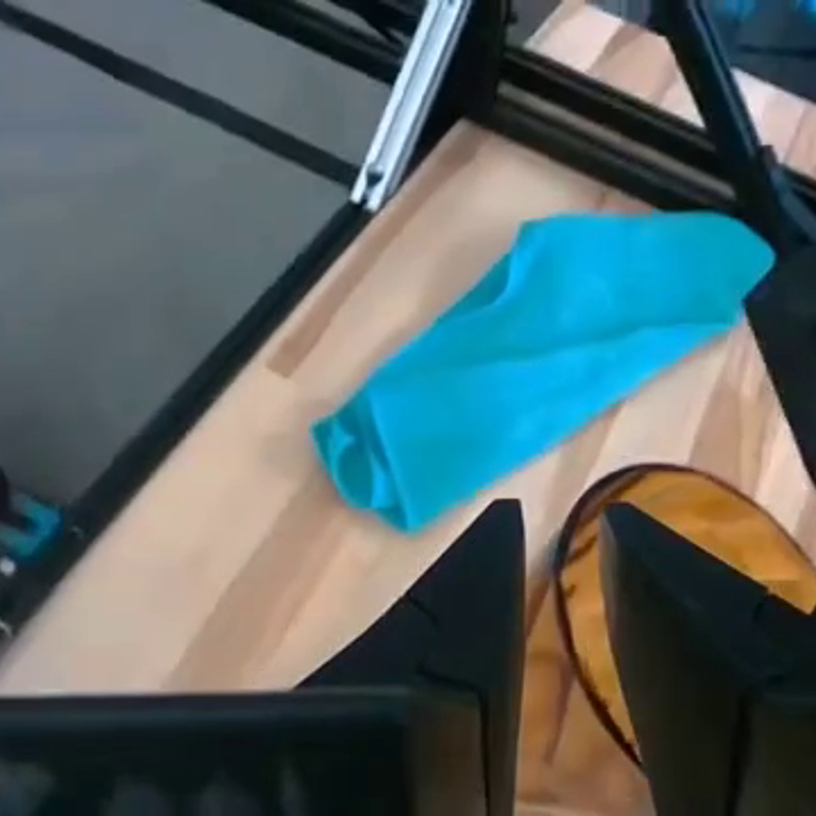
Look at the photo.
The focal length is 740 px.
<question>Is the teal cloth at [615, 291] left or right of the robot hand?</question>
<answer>Right</answer>
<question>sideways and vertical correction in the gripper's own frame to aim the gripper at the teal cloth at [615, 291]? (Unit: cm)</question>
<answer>5.1 centimeters right / 3.0 centimeters down</answer>
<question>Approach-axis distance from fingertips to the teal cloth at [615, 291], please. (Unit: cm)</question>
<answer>33.7 centimeters</answer>
